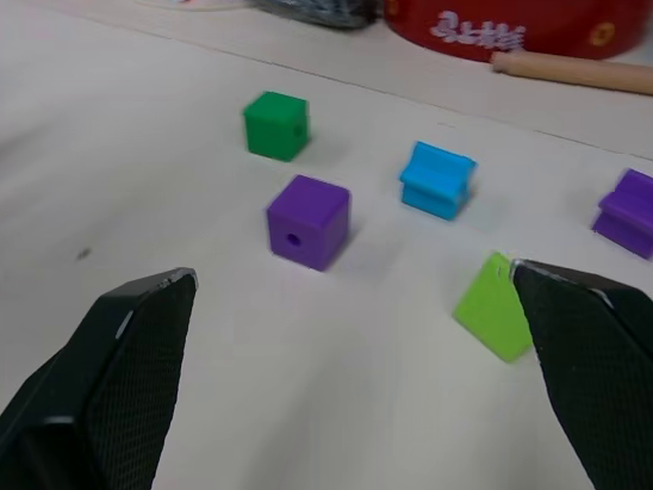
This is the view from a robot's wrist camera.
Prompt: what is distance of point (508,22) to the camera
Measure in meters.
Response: 0.366 meters from the camera.

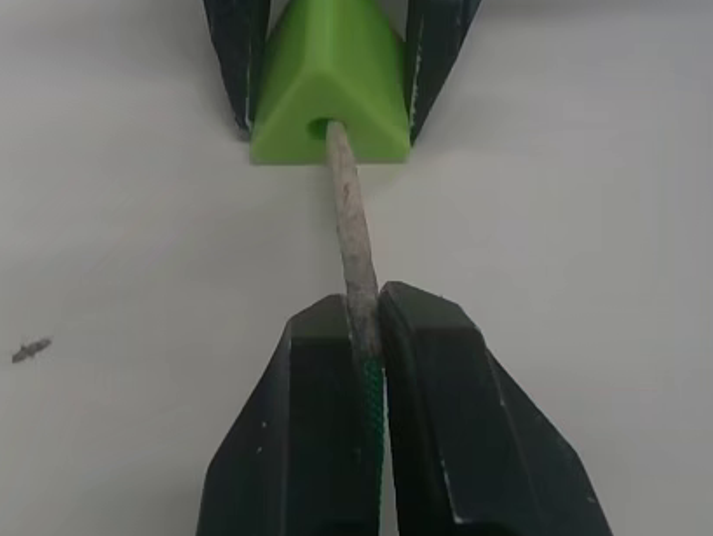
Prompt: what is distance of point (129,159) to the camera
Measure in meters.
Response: 0.133 meters from the camera.

